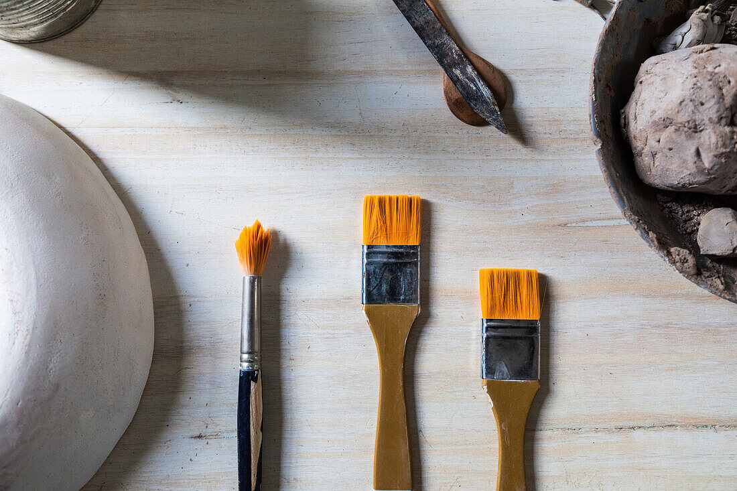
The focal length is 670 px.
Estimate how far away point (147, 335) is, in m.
0.294
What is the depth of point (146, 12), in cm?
30.7
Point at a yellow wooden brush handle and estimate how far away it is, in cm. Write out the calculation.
Pixel: (391, 396)
Edges: (390, 306), (392, 489)
Size in the image = √((392 − 390)² + (489 − 306)²) = 183 px
Physical size ≈ 8.0 cm
Depth = focal length × physical size ÷ size in the image = 670 × 8.0 ÷ 183 = 29.3 cm
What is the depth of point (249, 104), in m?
0.306
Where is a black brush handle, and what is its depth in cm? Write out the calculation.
Pixel: (250, 431)
Edges: (248, 489), (250, 370)
Size in the image = √((250 − 248)² + (489 − 370)²) = 119 px
Physical size ≈ 5.1 cm
Depth = focal length × physical size ÷ size in the image = 670 × 5.1 ÷ 119 = 28.7 cm
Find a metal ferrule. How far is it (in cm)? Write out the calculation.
Pixel: (250, 324)
Edges: (250, 369), (252, 276)
Size in the image = √((252 − 250)² + (369 − 276)²) = 93 px
Physical size ≈ 4.1 cm
Depth = focal length × physical size ÷ size in the image = 670 × 4.1 ÷ 93 = 29.5 cm
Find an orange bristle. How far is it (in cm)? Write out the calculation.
Pixel: (509, 293)
Edges: (479, 286), (539, 301)
Size in the image = √((539 − 479)² + (301 − 286)²) = 62 px
Physical size ≈ 2.7 cm
Depth = focal length × physical size ÷ size in the image = 670 × 2.7 ÷ 62 = 29.2 cm
